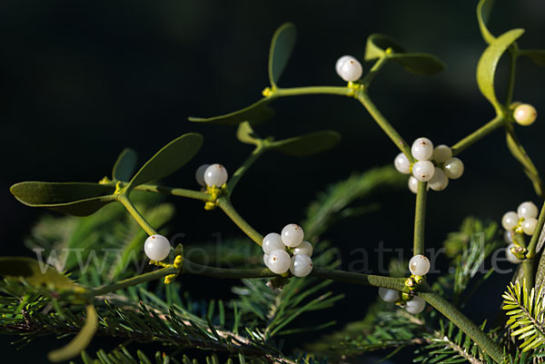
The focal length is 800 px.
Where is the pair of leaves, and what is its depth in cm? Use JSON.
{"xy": [106, 192], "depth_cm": 26.3}
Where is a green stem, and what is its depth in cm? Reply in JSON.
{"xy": [420, 218], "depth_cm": 25.6}
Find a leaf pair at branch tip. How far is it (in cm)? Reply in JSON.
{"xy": [292, 142], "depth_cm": 30.9}
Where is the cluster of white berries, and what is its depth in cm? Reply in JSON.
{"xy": [430, 165], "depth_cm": 26.5}
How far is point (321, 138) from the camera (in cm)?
31.2
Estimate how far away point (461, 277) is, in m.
0.303
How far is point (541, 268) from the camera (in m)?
0.249
